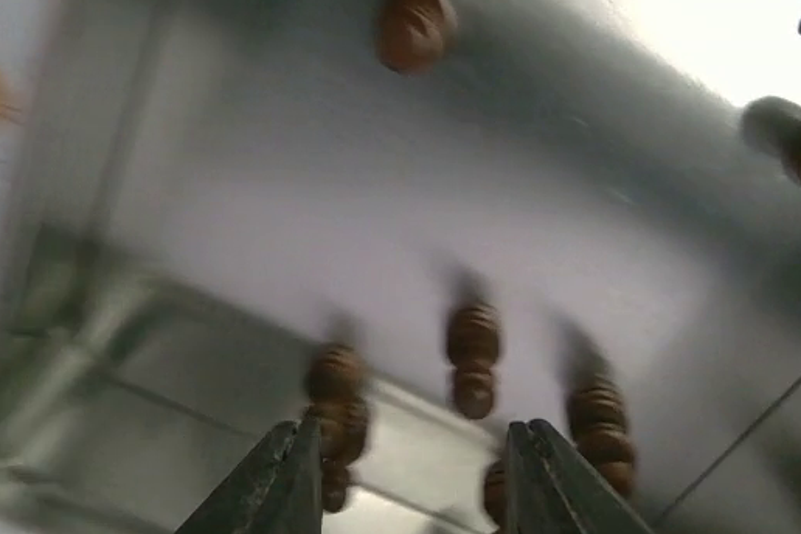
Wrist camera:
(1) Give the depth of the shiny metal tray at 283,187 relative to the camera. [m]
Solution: about 0.170 m
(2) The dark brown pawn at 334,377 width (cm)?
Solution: about 1.6 cm
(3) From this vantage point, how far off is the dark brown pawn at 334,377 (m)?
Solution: about 0.182 m
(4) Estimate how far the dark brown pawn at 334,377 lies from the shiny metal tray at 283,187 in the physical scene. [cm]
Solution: about 5.4 cm
